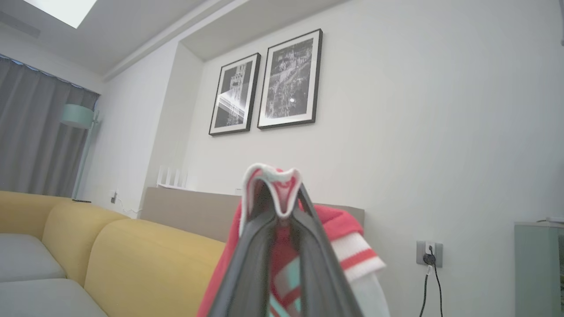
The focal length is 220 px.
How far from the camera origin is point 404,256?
1.087 metres

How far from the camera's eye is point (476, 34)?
45.51 inches

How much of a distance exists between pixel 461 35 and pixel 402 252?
129.1cm

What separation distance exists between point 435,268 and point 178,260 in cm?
114.5

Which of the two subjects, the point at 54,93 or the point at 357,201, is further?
the point at 54,93

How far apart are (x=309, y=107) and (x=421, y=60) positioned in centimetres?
73.9

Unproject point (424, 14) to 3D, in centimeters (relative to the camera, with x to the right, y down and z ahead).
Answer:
(91.2, -98.2, 132.2)

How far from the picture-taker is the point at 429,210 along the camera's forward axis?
3.560ft

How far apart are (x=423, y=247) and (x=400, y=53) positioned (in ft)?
3.875

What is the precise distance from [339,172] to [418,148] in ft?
1.498

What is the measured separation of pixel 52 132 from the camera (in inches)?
100.66

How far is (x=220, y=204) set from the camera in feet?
3.482

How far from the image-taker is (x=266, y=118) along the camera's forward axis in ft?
5.561

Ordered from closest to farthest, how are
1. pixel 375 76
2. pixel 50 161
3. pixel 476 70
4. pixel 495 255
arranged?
pixel 495 255 < pixel 476 70 < pixel 375 76 < pixel 50 161

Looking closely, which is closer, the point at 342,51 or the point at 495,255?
the point at 495,255

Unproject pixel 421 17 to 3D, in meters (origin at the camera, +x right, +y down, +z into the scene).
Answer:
(0.902, -0.969, 1.331)

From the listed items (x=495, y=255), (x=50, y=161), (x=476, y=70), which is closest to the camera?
(x=495, y=255)

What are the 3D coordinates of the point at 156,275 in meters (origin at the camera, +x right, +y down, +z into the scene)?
(-0.423, 0.364, 0.714)

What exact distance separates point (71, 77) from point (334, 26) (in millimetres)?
3298

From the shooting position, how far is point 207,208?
1.101 m

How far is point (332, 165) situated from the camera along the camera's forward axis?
4.626 feet

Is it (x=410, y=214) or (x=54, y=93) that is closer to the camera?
(x=410, y=214)

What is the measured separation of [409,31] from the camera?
136.1 centimetres
